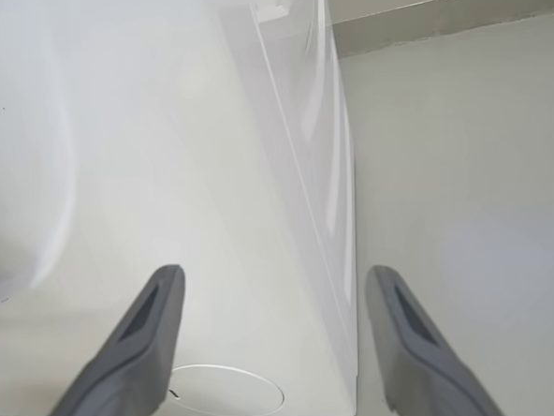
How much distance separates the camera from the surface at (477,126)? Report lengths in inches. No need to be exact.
Close to 26 in.
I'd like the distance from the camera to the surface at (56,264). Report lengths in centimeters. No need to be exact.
Around 27 cm.
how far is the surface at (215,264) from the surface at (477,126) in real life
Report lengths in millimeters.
approx 538 mm
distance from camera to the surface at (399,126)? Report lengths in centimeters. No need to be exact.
The camera is 71 cm from the surface at (399,126).
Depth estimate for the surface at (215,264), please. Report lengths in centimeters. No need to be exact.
Somewhere near 25 cm.
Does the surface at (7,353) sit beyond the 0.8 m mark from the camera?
Nope
